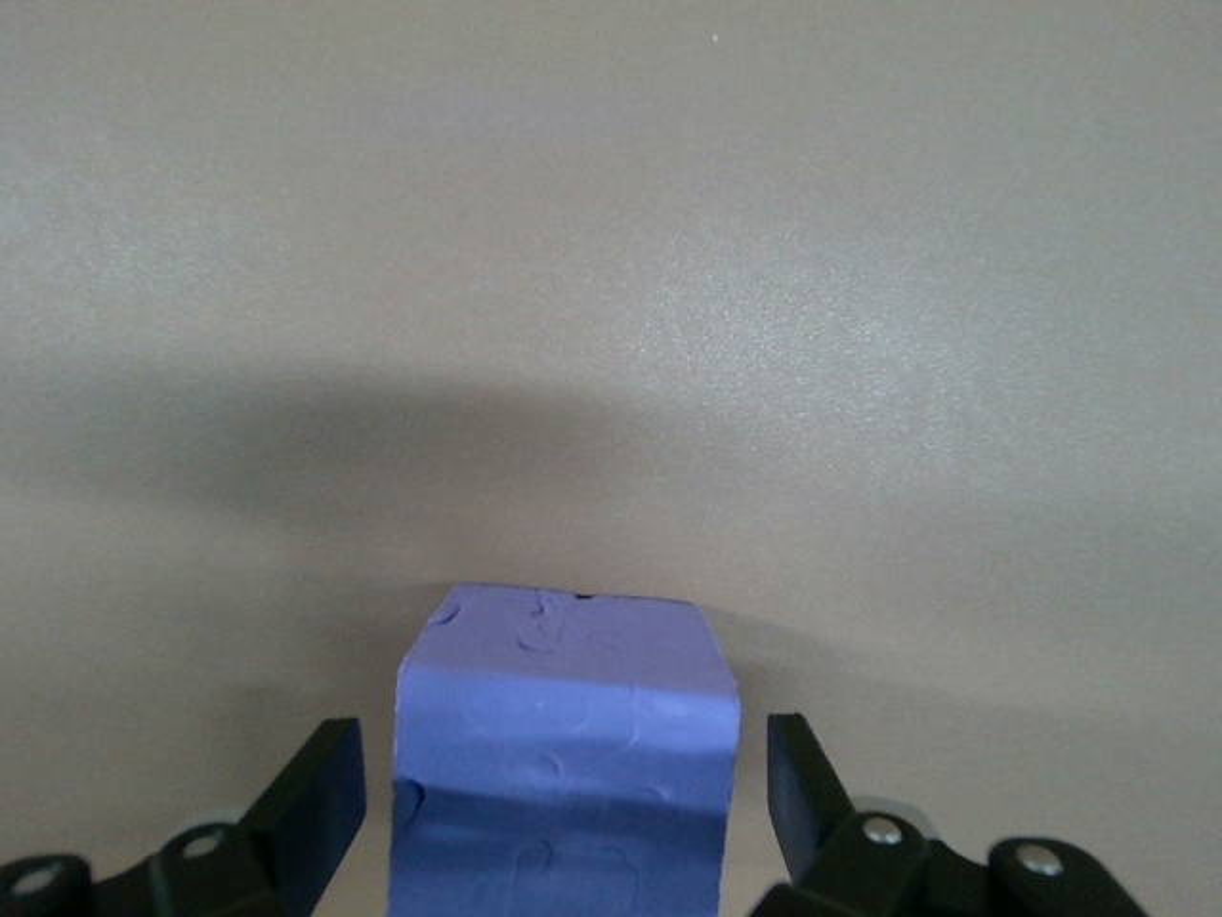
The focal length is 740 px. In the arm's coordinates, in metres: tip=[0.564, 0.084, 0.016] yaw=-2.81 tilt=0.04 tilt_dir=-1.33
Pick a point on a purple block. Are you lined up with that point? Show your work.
Purple block: at (566, 755)
Spot straight below the gripper: (567, 730)
Offset right in the image: about 0.003 m
Offset up in the image: about 0.014 m (as if seen from straight overhead; perspective puts the point's pixel below the landing spot)
Image right, in the arm's axes = (cos(yaw), sin(yaw)) = (cos(-2.81), sin(-2.81)) = (-0.946, -0.326)
Image up, in the arm's axes = (-sin(yaw), cos(yaw)) = (0.326, -0.946)
Move = offset right * image right + offset up * image up = 0.003 * (-0.946, -0.326) + 0.014 * (0.326, -0.946) = (0.002, -0.014) m
Target = tip + move = (0.564, 0.084) + (0.002, -0.014) = (0.566, 0.070) m
Length of the move = sqrt(0.002^2 + (-0.014)^2) = 0.014 m
Lined up (within 0.02 m)? 0.014 < 0.02, so yes
